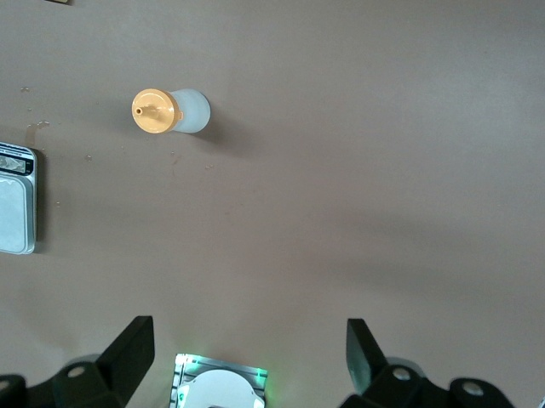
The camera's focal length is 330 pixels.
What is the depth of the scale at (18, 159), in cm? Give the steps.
True size ~ 19.4 cm
Edge pixels: (18, 146), (18, 253)
Size in pixels = 253 - 146 = 107 px
Depth = focal length * true size / size in pixels = 330 * 19.4 / 107 = 59.8 cm
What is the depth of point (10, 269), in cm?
64.9
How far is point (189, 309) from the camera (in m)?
0.660
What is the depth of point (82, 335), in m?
0.686
